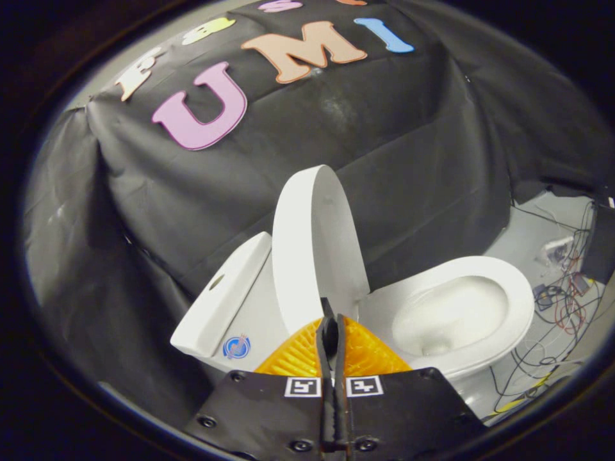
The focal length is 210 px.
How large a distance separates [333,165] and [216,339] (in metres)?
0.582

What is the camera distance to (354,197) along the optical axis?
64.3cm

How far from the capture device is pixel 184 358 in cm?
40.2

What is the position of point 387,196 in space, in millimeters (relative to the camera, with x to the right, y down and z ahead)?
(263, -131, 651)

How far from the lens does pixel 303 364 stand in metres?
0.081

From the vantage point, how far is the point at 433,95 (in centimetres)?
52.4

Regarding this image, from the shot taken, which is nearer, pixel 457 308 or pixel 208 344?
pixel 208 344

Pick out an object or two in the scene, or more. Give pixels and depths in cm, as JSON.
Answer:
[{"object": "tank", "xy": [229, 294], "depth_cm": 29.3}, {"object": "black cloth wall", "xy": [190, 192], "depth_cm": 59.0}, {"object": "bowl", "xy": [453, 314], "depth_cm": 38.7}]

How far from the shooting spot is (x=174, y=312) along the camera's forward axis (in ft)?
1.665

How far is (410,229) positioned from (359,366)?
2.347 feet

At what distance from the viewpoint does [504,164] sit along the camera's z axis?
0.620 m

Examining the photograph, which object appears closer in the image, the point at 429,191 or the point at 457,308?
the point at 457,308

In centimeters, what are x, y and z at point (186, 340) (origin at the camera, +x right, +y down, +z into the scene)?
(-16.6, 16.0, 20.5)

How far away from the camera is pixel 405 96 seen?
52.7 centimetres

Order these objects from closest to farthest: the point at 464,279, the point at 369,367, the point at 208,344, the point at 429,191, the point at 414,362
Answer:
the point at 369,367 → the point at 208,344 → the point at 414,362 → the point at 464,279 → the point at 429,191

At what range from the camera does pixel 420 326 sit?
16.14 inches

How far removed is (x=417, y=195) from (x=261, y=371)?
74.4 centimetres

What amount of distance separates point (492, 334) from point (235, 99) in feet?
2.914
